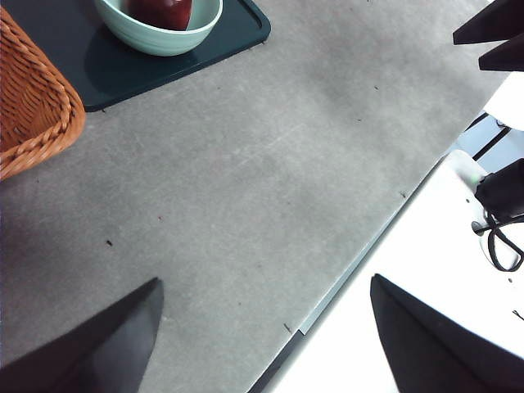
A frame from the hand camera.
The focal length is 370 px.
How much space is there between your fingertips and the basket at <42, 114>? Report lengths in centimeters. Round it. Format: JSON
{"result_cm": 23}
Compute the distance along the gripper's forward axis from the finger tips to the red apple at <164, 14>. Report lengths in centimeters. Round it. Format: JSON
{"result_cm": 28}
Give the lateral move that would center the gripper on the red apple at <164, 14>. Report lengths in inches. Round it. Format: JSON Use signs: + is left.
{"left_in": 4}
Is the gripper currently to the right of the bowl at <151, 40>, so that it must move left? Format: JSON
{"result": true}
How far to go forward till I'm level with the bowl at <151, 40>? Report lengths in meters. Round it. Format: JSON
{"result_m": 0.25}
